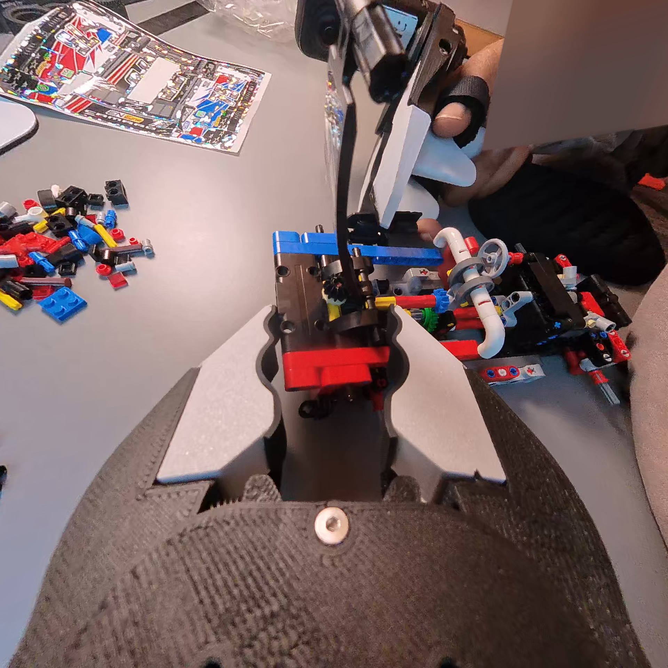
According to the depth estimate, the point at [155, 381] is 6.1 in from the camera.
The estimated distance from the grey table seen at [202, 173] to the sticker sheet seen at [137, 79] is 5.8 in.
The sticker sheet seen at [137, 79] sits 10.8 in from the camera.
